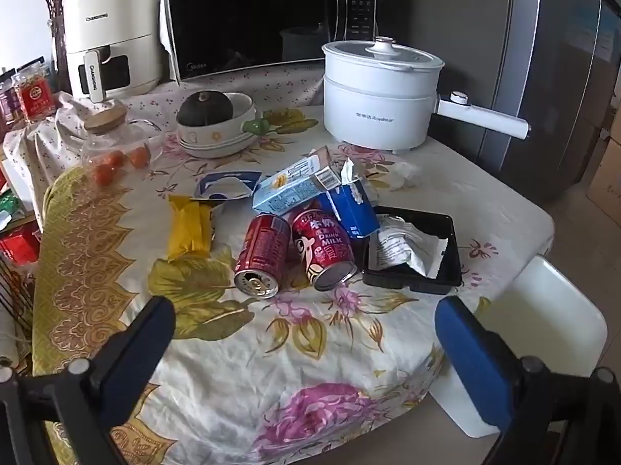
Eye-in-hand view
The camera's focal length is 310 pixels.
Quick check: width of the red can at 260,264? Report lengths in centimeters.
4.8 centimeters
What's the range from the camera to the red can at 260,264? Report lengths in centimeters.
30.7 centimeters
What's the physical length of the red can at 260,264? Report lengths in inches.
3.7 inches
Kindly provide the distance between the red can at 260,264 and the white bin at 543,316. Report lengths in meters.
0.513 meters
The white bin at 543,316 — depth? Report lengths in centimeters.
41.7 centimeters
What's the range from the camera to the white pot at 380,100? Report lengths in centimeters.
49.0 centimeters
